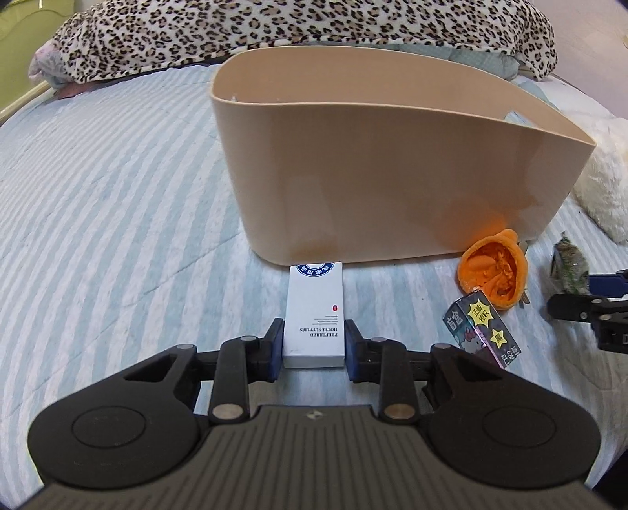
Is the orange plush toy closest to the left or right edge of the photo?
right
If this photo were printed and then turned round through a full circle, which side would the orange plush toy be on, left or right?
right
